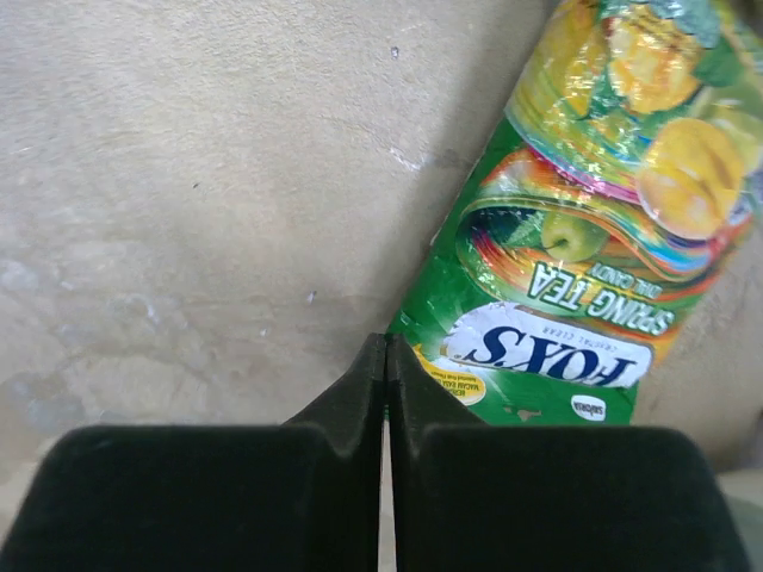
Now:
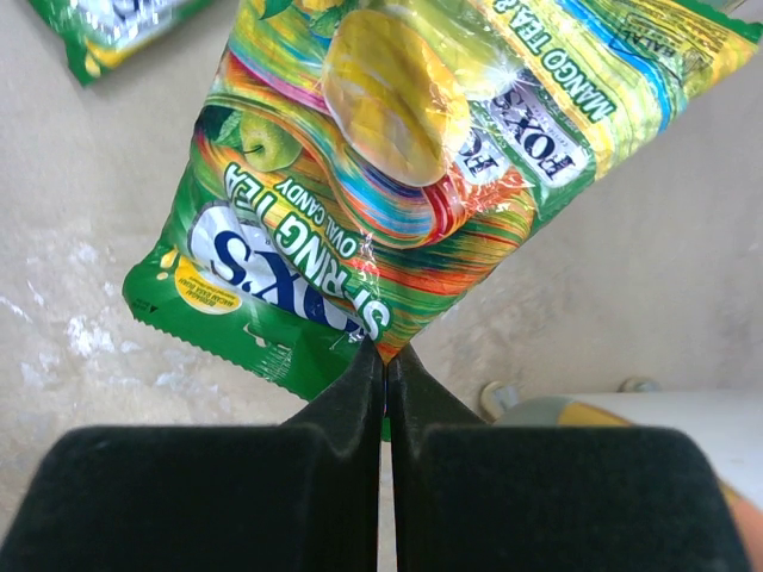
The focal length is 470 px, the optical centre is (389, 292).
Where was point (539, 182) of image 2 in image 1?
out of view
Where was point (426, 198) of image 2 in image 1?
moved
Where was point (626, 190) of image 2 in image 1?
out of view
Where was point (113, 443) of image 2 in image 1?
on the gripper
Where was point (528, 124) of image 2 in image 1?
out of view
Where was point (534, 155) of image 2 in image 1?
out of view
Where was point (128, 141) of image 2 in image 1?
[67, 56]
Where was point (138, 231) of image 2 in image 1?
[110, 236]
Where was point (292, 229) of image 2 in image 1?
moved
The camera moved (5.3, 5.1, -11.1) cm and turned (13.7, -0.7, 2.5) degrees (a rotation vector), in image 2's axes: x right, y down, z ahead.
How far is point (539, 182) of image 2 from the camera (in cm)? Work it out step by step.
Match in image 1: out of view, so can't triangulate
Depth by eye ≈ 10.6 cm
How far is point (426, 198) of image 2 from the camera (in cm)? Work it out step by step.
Match in image 1: it moved, so can't triangulate
Depth by eye ≈ 10.9 cm
